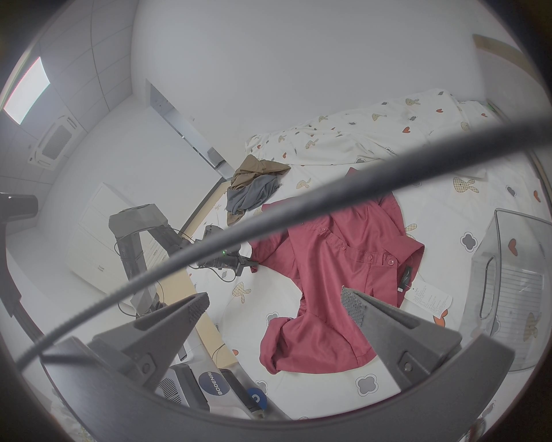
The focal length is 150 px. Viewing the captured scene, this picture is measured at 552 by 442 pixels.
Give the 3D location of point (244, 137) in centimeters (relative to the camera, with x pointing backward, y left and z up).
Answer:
(-161.3, 36.6, 100.5)

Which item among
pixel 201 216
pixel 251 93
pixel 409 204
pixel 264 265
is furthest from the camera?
pixel 201 216

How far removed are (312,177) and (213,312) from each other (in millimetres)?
725

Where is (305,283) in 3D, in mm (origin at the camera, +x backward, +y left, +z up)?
(-349, -74, -151)

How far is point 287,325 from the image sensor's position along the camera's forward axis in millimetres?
292

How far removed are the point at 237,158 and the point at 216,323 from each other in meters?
2.117

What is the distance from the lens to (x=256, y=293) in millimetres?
462

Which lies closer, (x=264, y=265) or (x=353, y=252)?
(x=353, y=252)

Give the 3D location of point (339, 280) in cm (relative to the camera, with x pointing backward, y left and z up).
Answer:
(-31.9, -14.8, -13.6)

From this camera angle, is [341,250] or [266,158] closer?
[341,250]

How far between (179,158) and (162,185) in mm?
718

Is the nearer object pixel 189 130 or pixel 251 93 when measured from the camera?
pixel 251 93

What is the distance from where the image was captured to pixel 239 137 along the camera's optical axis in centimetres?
166.2

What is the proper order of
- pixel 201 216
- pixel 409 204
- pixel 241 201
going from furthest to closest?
pixel 201 216, pixel 241 201, pixel 409 204

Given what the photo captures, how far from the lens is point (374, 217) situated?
33.2 centimetres

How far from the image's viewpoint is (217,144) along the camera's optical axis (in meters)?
2.040

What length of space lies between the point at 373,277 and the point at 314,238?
0.725ft

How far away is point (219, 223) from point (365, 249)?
889 millimetres

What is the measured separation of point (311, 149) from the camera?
2.400 ft

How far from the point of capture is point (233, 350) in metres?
0.369

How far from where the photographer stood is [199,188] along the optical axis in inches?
126.94

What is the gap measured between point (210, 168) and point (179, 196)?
102.1cm

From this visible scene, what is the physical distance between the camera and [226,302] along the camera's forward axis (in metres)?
0.513
